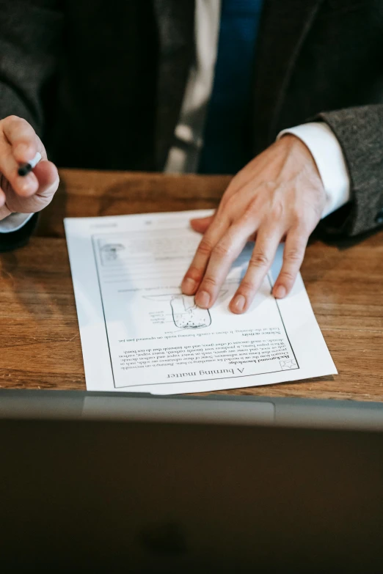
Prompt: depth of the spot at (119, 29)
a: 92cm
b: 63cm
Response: a

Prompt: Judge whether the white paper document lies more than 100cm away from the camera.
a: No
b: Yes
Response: a

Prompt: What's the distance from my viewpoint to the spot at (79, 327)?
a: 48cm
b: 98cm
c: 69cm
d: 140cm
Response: c

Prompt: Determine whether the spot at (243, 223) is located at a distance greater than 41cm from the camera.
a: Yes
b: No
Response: a

